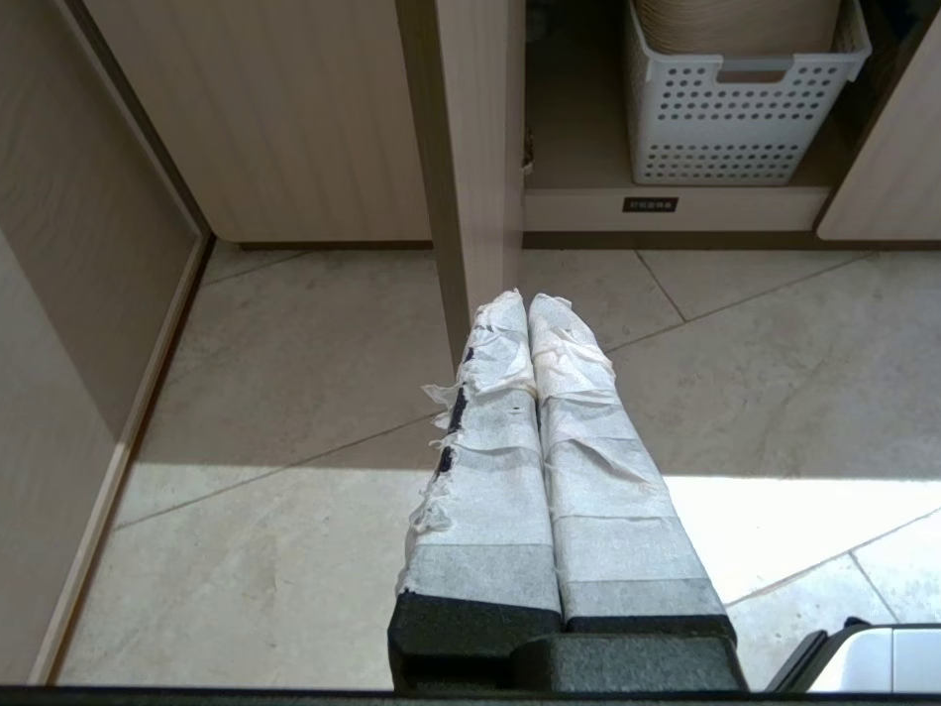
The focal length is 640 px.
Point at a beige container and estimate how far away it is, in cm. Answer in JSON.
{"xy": [697, 23], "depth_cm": 71.4}
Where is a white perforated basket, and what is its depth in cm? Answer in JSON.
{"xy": [720, 132], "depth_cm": 81.4}
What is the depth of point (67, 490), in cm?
67.9
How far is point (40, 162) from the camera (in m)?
0.63
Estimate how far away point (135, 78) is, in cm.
70.5
